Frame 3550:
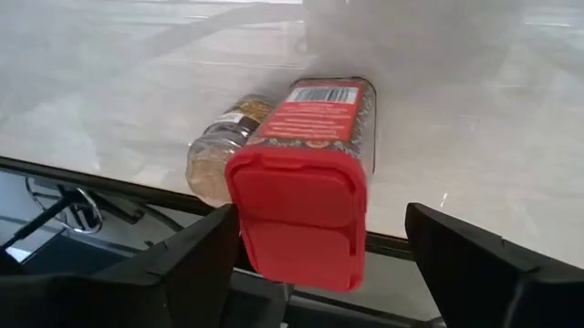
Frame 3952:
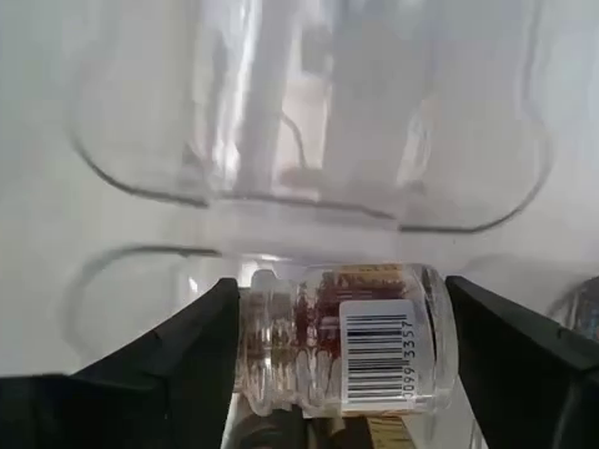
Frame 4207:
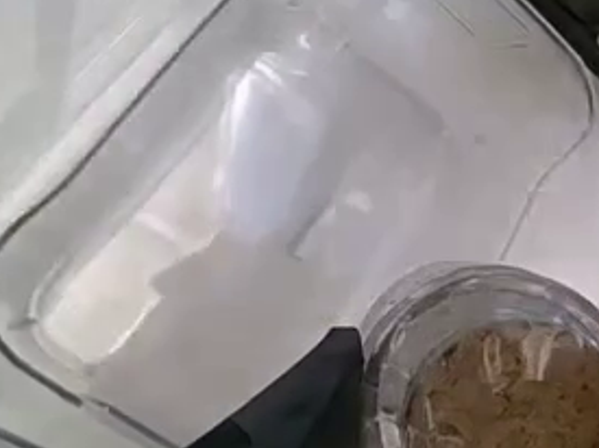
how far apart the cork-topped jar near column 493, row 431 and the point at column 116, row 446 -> 0.277 metres
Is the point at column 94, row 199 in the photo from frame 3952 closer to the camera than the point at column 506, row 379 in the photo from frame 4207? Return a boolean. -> False
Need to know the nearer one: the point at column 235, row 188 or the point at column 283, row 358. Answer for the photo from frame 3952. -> The point at column 283, row 358
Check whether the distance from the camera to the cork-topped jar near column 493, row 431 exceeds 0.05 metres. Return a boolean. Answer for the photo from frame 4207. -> True
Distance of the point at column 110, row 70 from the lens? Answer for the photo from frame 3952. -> 0.242 metres
